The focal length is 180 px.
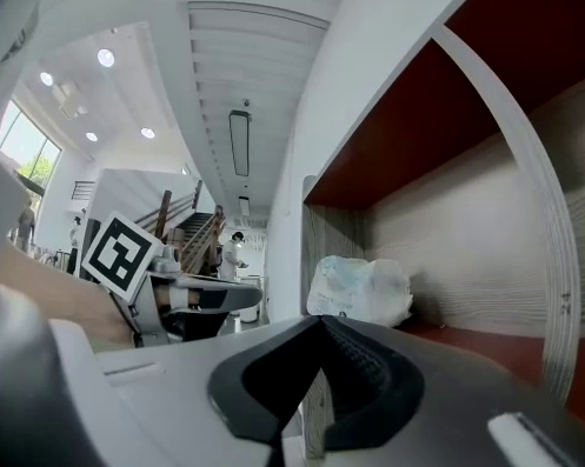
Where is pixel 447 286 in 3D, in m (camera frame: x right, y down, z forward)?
(0.175, 0.063, 0.152)

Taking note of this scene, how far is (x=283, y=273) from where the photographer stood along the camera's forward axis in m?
1.384

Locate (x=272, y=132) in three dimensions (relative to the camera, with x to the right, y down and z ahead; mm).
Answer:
(-289, -1285, 2116)

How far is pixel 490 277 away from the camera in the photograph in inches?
4.08

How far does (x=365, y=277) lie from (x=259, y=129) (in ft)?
7.889

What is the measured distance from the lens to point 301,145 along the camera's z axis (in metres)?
1.135

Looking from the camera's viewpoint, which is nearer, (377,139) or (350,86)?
(377,139)

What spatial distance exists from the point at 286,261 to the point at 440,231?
1.115 metres

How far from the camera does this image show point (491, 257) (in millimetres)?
105

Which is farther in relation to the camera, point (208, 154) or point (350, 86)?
point (208, 154)

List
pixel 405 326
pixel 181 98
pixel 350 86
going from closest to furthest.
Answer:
pixel 405 326, pixel 350 86, pixel 181 98

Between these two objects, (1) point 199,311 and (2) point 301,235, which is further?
(2) point 301,235

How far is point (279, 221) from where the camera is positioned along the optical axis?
1.940m

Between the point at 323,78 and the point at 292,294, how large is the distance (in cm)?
124.3

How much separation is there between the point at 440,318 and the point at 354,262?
0.452ft

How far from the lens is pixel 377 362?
5.4 cm

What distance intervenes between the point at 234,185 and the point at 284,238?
2.493 meters

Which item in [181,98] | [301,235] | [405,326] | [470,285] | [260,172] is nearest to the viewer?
[470,285]

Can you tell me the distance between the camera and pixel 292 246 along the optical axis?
109.9cm

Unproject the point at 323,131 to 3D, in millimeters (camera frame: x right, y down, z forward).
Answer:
(119, -442, 692)

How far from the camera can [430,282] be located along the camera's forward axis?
177 millimetres

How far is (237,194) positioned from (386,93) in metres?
4.008

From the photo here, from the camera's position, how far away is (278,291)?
1596mm
